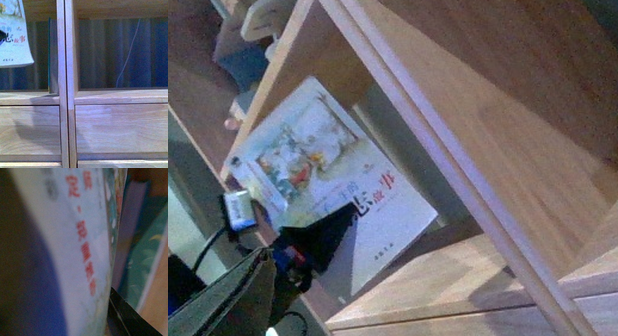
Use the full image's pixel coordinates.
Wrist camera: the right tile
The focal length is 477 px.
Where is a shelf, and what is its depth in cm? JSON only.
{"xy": [438, 105], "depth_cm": 38.2}
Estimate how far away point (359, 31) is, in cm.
38.7
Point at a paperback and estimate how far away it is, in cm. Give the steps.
Position in the image: (332, 183)
Edge pixels: (264, 121), (394, 258)
Size in pixels = sqrt((394 - 264)**2 + (258 - 121)**2) = 189 px
Physical size ~ 20.6 cm
Distance = focal length * physical size / size in pixels = 477 * 20.6 / 189 = 52.0 cm
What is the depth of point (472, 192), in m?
0.394
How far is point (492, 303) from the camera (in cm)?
46.6
